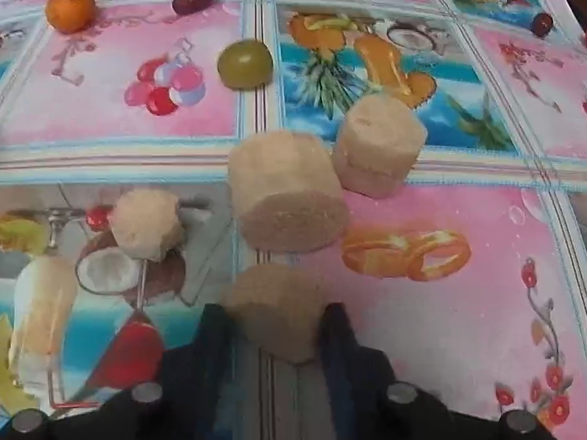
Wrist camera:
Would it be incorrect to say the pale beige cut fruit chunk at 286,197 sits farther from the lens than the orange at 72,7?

yes

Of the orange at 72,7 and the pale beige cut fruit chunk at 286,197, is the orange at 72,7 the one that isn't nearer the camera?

yes

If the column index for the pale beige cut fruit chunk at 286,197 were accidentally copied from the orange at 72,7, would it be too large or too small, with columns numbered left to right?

too small

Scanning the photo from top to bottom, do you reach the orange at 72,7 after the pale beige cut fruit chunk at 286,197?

no

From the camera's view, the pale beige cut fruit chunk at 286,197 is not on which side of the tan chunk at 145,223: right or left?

left

